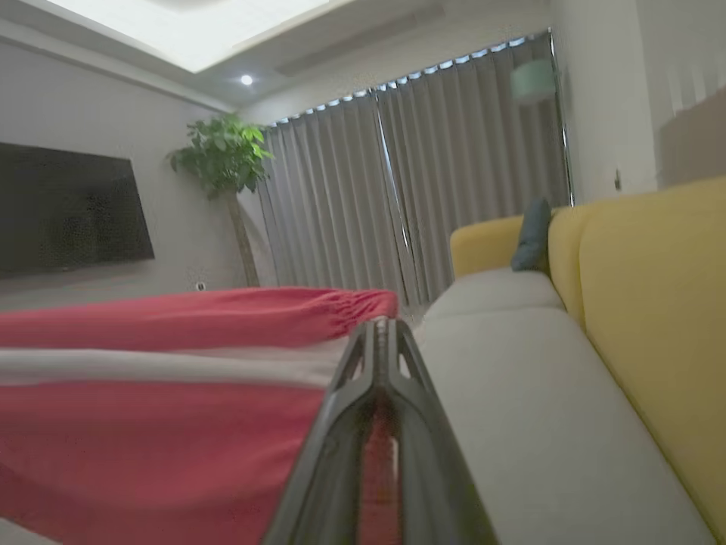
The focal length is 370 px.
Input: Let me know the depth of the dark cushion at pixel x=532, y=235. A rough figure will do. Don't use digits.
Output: Two hundred one centimetres.
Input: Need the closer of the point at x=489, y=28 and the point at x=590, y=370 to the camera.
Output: The point at x=590, y=370.
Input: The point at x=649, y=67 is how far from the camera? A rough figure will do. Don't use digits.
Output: One hundred twenty-five centimetres.
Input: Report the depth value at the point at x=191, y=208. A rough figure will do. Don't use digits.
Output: Three hundred twenty-five centimetres.
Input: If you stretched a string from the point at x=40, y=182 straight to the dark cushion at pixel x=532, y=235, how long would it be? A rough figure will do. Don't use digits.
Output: Two hundred seventy-eight centimetres.
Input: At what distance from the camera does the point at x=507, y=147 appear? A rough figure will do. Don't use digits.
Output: Three hundred twenty-four centimetres.
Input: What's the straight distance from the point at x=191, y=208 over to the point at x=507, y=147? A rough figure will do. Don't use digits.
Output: Two hundred seventy-four centimetres.
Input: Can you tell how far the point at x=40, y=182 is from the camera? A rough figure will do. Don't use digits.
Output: Two hundred eighteen centimetres.
